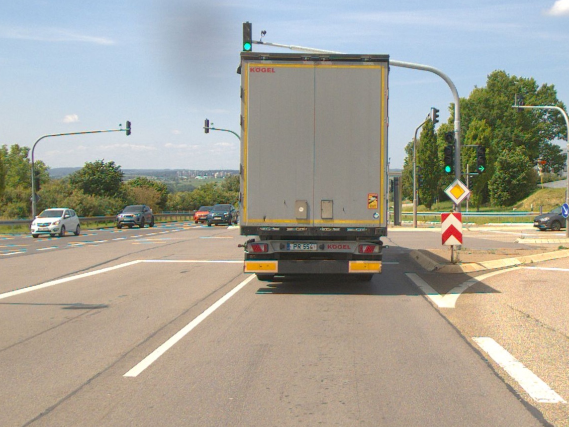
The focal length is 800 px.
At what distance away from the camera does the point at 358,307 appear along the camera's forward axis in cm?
1200

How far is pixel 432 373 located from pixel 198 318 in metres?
4.37

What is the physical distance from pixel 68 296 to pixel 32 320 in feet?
9.40

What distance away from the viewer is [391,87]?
13.3 metres

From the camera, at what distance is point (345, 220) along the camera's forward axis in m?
13.4

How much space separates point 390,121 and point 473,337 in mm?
4840

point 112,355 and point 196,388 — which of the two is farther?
point 112,355

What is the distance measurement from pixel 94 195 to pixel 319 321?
67.0 m

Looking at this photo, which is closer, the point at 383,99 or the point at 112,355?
the point at 112,355

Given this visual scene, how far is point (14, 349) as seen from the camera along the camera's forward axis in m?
8.63

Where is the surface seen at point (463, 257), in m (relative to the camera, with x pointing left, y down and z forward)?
(-4.74, 1.11, 20.99)

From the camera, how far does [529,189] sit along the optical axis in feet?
244

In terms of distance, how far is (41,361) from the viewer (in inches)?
314

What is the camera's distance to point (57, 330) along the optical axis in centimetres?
983

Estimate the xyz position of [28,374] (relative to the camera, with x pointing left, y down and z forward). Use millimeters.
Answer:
(2254, 1357, 7323)

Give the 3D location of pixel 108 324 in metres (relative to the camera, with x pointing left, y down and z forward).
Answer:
(2.20, 1.33, 10.28)

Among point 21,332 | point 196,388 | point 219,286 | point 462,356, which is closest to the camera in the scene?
point 196,388

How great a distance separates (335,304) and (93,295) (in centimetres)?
408

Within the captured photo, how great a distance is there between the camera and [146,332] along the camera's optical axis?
964 centimetres

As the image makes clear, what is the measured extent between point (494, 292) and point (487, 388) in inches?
310

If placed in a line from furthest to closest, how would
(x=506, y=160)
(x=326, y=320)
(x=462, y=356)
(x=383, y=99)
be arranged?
(x=506, y=160) → (x=383, y=99) → (x=326, y=320) → (x=462, y=356)

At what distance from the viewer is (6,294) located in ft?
44.8

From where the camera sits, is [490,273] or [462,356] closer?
[462,356]
